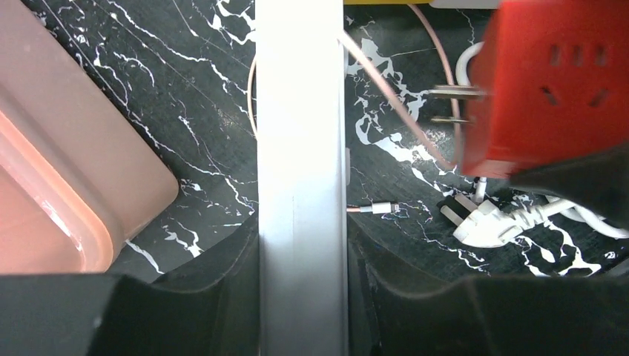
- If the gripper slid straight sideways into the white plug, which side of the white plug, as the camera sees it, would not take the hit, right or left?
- Right.
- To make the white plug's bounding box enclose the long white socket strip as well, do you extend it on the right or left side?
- Left.
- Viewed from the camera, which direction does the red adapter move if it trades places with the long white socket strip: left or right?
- Left.
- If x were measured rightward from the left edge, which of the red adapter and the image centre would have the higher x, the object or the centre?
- The object.
